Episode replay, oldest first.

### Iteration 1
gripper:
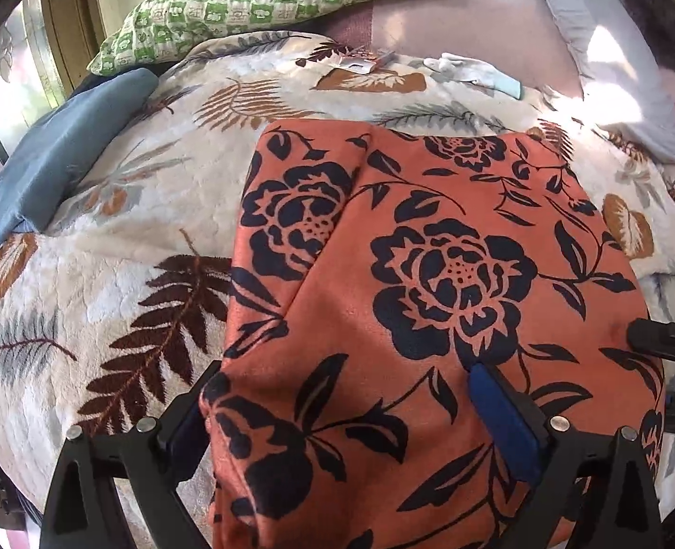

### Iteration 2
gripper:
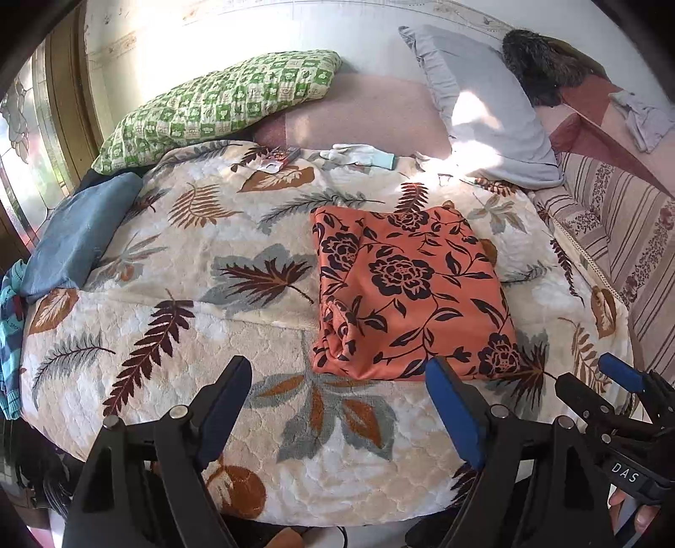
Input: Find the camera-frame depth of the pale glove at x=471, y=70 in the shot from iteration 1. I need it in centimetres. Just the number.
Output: 36.4
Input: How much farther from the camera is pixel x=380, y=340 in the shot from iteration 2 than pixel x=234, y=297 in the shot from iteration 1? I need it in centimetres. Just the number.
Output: 14.1
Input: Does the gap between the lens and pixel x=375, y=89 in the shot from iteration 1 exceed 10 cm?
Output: Yes
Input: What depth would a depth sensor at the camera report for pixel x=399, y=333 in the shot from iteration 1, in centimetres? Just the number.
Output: 9.8
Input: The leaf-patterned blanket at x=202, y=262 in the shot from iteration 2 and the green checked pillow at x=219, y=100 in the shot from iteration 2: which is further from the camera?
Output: green checked pillow
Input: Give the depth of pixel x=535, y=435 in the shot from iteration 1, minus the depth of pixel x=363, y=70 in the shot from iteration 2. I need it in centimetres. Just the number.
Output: -59.6
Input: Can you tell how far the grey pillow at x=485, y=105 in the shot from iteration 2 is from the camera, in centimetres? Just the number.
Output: 44.7
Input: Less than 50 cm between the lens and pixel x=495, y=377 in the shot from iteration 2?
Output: Yes
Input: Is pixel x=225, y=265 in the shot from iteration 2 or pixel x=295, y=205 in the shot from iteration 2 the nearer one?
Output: pixel x=225, y=265 in the shot from iteration 2
